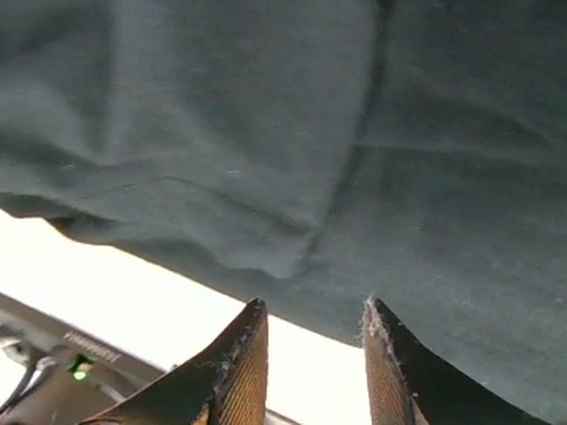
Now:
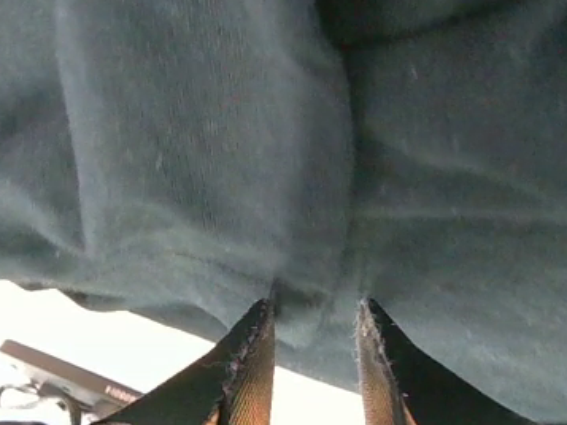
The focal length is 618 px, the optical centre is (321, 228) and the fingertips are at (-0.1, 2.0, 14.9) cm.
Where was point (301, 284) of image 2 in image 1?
[293, 215]
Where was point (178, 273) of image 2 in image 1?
[176, 200]
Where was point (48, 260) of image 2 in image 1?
[55, 172]
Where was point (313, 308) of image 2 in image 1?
[299, 237]
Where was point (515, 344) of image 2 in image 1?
[477, 288]
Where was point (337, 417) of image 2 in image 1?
[296, 369]
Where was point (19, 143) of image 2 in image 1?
[51, 51]
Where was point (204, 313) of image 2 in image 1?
[190, 246]
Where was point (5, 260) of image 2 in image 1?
[16, 167]
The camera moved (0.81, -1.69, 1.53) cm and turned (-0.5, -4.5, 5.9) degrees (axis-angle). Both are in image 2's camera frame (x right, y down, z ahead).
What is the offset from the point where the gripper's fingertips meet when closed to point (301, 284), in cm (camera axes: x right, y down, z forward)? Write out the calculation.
Same point in image 1: (293, 215)
Lens distortion: small
Corrected for the turn = (293, 215) rotated by (0.5, 4.5, -5.9) degrees = (340, 210)
Disparity in y = 210 - 284 = -74 px
Pixels from centre = 210 - 228 = -18 px
Depth = (focal length * move down - pixels from centre * move ahead) / disparity = (618 * (-1.69) - (-18) * 1.53) / (-74) = (-1044.42 - (-27.54)) / (-74) = -1016.88 / (-74) = 13.7 cm
Right of the camera = (x - centre x) * depth / focal length = (301 - 321) * 13.7 / 618 = -0.4 cm
Down from the camera = (y - centre y) * depth / focal length = (284 - 228) * 13.7 / 618 = 1.2 cm
From the fingertips = (right, down, depth) - fingertips = (-0.4, 1.2, 13.7) - (-0.1, 2.0, 14.9) = (-0.3, -0.8, -1.2) cm
If I closed now, would that point be between the fingertips? maybe
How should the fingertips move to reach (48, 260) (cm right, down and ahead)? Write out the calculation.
Same point in image 1: (55, 172)
Lens distortion: small
Corrected for the turn = (55, 172) rotated by (0.5, 4.5, -5.9) degrees = (106, 193)
Disparity in y = 193 - 260 = -67 px
Pixels from centre = 193 - 228 = -35 px
Depth = (focal length * move down - pixels from centre * move ahead) / disparity = (618 * (-1.69) - (-35) * 1.53) / (-67) = (-1044.42 - (-53.55)) / (-67) = -990.87 / (-67) = 14.8 cm
Right of the camera = (x - centre x) * depth / focal length = (48 - 321) * 14.8 / 618 = -6.5 cm
Down from the camera = (y - centre y) * depth / focal length = (260 - 228) * 14.8 / 618 = 0.8 cm
From the fingertips = (right, down, depth) - fingertips = (-6.5, 0.8, 14.8) - (-0.1, 2.0, 14.9) = (-6.4, -1.2, -0.1) cm
If I closed now, would that point be between the fingertips? no
